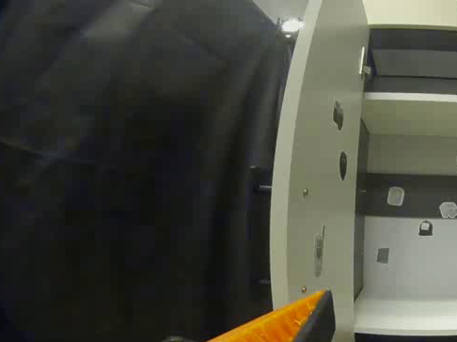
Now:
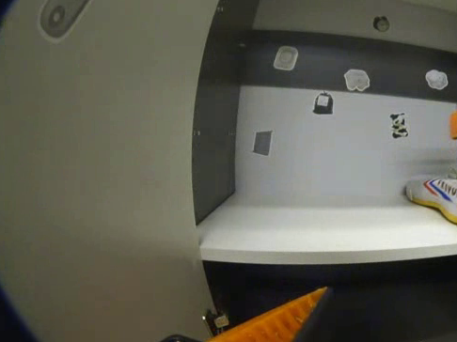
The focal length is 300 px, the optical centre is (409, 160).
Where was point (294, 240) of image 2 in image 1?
[408, 326]
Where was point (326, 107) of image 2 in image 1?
[428, 230]
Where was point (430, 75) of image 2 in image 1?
out of view
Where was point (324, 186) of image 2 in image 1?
[429, 283]
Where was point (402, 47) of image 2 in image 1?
out of view
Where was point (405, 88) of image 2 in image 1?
out of view
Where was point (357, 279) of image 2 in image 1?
out of view
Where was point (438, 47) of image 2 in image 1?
out of view
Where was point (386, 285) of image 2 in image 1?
out of view
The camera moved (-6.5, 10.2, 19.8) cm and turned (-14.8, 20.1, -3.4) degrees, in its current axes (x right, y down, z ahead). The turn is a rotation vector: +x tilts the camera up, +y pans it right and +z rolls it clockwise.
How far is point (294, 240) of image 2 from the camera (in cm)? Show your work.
Same point in image 1: (408, 326)
Lens distortion: too large to triangulate
Depth ≈ 26.6 cm
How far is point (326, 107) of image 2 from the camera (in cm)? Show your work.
Same point in image 1: (428, 230)
Lens distortion: too large to triangulate
Depth ≈ 49.3 cm
